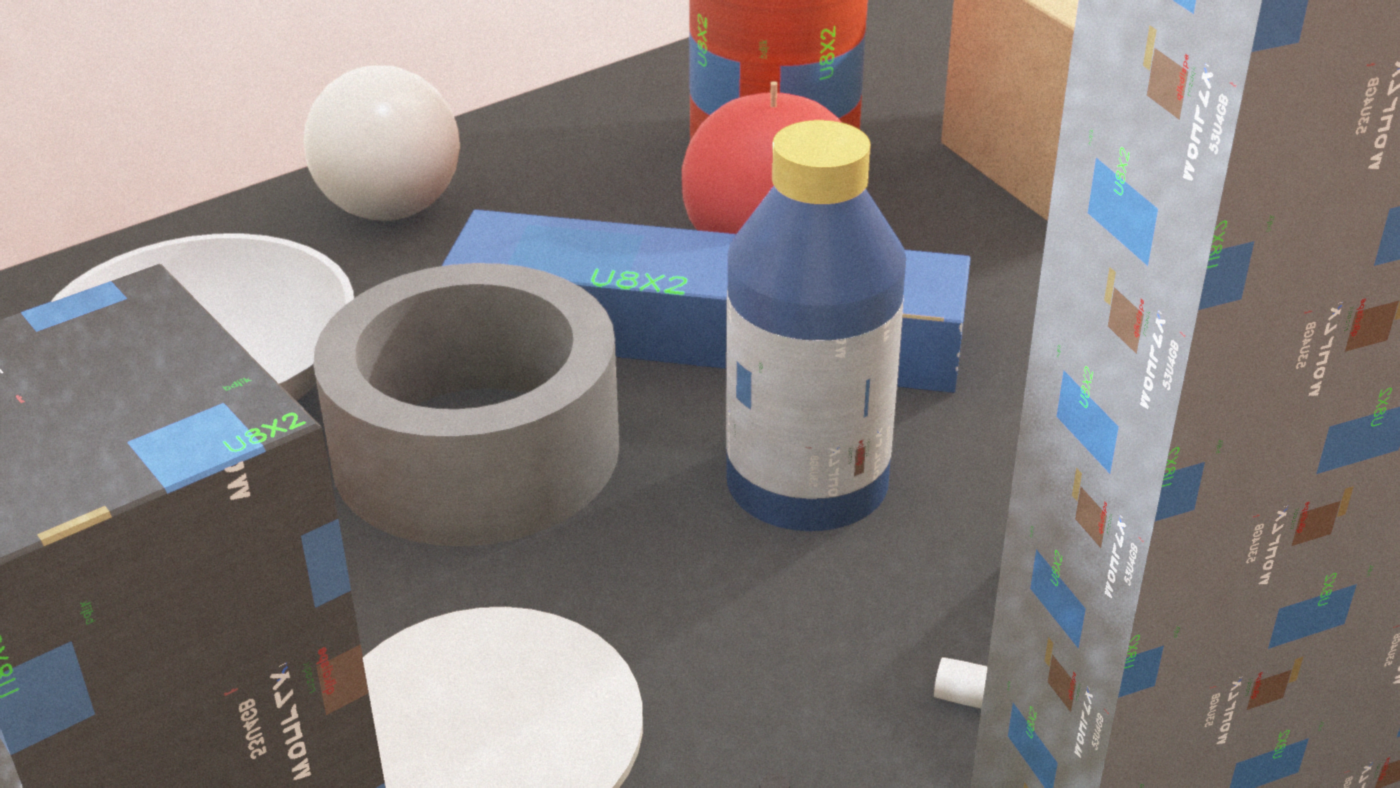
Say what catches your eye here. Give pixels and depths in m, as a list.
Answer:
- ball (381, 143): 0.706 m

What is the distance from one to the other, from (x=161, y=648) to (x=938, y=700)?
27.6cm

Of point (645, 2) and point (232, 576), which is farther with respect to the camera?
point (645, 2)

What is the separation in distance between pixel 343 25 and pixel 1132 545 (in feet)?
2.617

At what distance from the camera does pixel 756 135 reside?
2.215 ft

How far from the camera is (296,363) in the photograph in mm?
656

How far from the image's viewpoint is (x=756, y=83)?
73.5 cm

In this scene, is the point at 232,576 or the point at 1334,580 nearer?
the point at 232,576

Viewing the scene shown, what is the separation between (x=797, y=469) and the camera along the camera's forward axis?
22.36 inches

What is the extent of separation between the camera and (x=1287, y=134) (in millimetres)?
304

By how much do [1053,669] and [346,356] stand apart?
283 millimetres

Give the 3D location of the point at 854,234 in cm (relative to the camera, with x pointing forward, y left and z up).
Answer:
(52.8, -4.8, 5.0)

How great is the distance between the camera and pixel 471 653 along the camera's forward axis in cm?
53.3

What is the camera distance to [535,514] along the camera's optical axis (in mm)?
579

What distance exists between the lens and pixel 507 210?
2.486ft

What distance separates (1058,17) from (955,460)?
20.7cm

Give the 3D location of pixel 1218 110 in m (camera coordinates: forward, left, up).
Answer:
(0.302, -0.093, 0.051)

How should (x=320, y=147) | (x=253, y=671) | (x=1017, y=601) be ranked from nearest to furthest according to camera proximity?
(x=253, y=671)
(x=1017, y=601)
(x=320, y=147)
